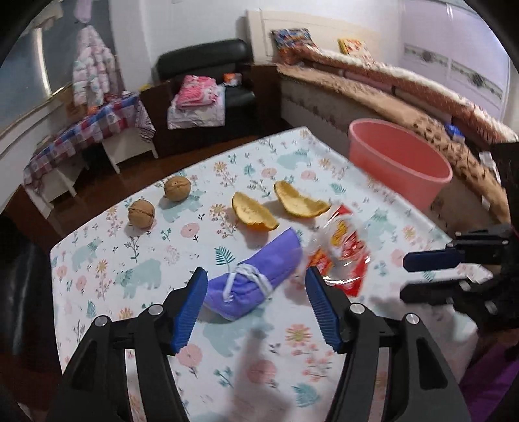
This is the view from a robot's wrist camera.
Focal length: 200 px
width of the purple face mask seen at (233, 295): 0.036 m.
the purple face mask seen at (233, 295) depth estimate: 0.152 m.
